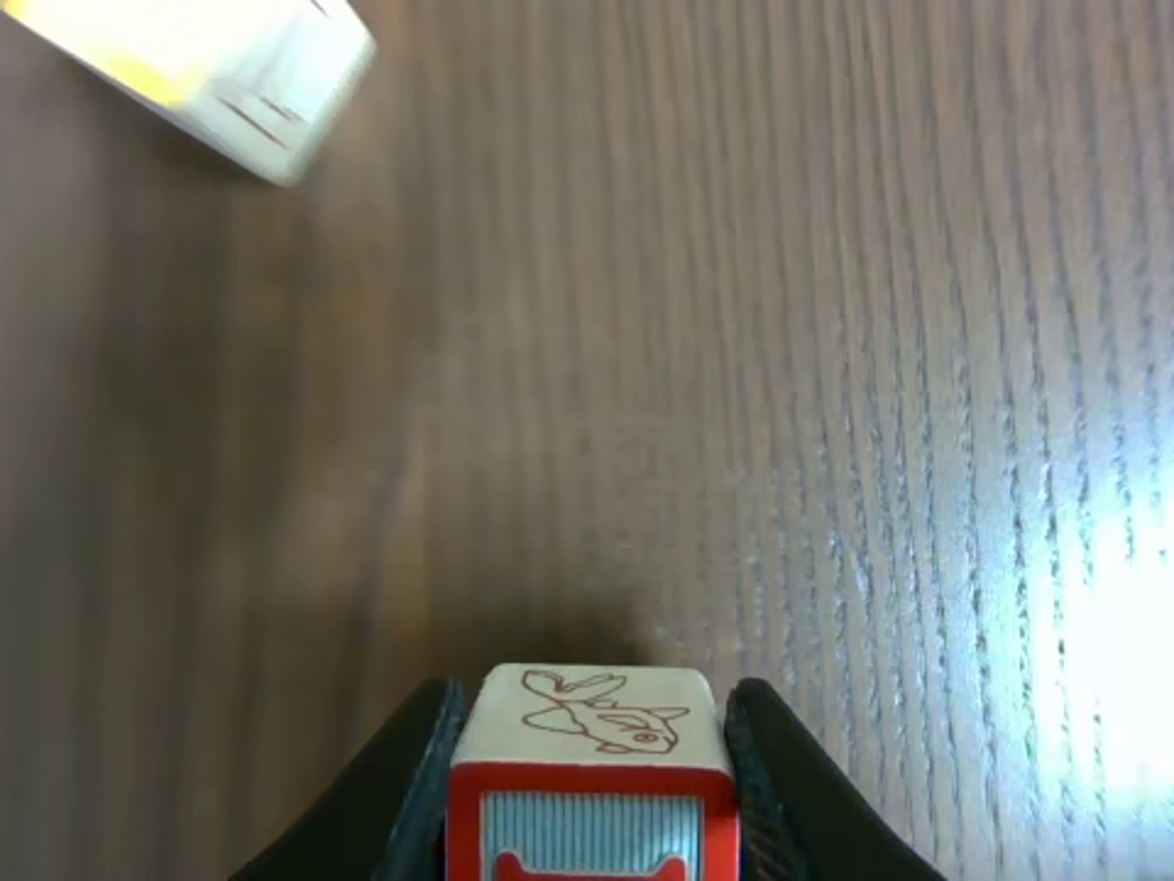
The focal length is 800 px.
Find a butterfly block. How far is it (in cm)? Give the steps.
Location: (593, 791)
Endpoints: (451, 772), (730, 772)
Size in pixels = 730 − 451 = 279 px
True size ≈ 2.8 cm
Distance = focal length × true size / size in pixels = 800 × 2.8 / 279 = 8.0 cm
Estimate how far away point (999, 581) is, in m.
0.113
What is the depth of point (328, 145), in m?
0.131
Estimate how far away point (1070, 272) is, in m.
0.113
